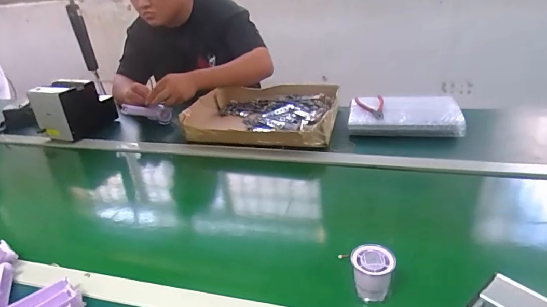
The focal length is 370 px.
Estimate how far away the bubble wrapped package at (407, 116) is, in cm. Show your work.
Opposite edges: (348, 118), (464, 118)
Physical size ≈ 30.4 cm
Size in the image = 464 − 348 = 116 px
Depth = focal length × physical size / size in the image = 370 × 30.4 / 116 = 97.0 cm
